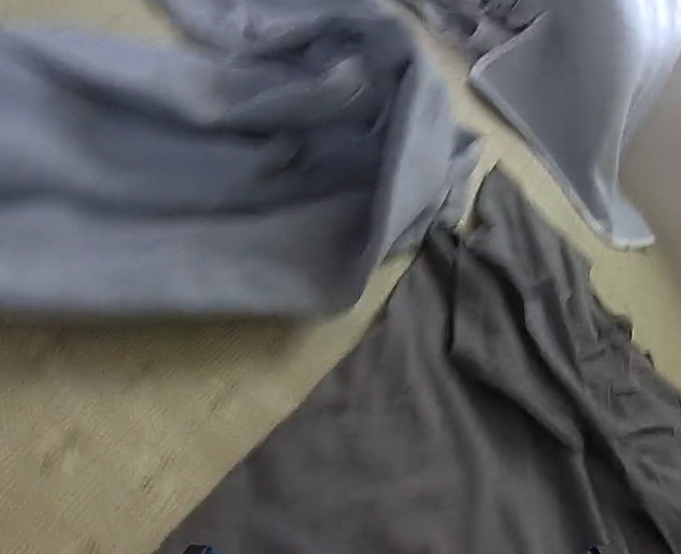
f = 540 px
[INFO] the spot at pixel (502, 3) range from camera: 87.3 cm.
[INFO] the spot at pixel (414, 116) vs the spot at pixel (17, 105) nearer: The spot at pixel (17, 105).
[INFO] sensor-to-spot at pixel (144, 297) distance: 19.2 cm.
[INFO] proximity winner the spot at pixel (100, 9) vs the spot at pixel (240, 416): The spot at pixel (240, 416).
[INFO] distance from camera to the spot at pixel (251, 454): 20.5 cm.
